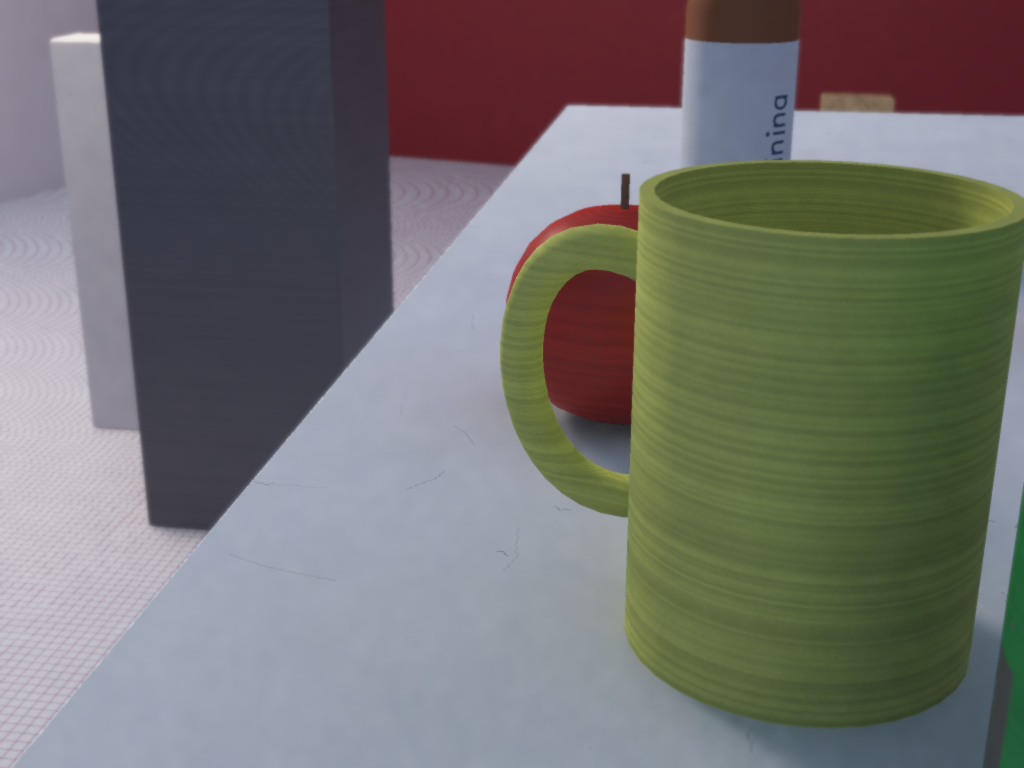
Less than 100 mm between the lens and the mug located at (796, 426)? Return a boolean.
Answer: false
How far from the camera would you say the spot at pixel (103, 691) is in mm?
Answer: 268
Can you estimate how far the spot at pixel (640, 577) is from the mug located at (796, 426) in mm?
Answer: 55
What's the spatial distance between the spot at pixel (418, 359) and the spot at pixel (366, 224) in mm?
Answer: 1282
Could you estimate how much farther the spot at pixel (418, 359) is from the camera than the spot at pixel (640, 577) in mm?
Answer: 190
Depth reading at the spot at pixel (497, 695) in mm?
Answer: 267
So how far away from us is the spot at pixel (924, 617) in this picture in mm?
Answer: 253
